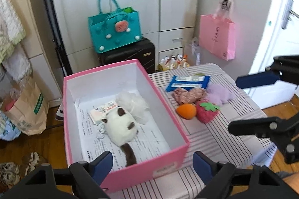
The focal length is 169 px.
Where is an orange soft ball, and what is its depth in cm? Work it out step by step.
Position in the image: (186, 110)
Endpoints: (176, 111), (196, 111)
Span in pixels = 196 - 176 = 20 px
Actual span ~ 5.4 cm
Depth = focal length * actual span / span in pixels = 169 * 5.4 / 20 = 45.6 cm
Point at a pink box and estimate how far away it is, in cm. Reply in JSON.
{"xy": [179, 129], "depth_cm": 30.0}
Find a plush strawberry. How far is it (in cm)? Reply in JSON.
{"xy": [206, 110], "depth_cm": 41.7}
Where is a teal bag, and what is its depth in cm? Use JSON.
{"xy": [115, 28], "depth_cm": 83.8}
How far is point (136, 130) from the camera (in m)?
0.38
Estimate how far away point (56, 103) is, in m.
1.31
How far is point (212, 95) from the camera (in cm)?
46.2
